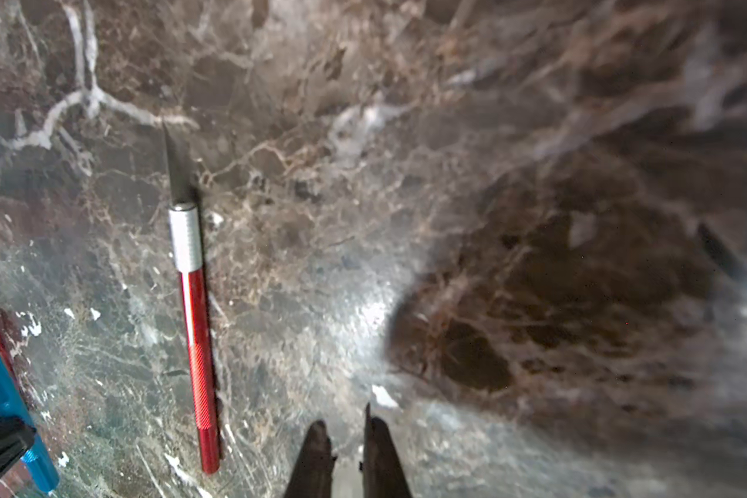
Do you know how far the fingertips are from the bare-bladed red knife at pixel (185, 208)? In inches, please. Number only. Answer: 3
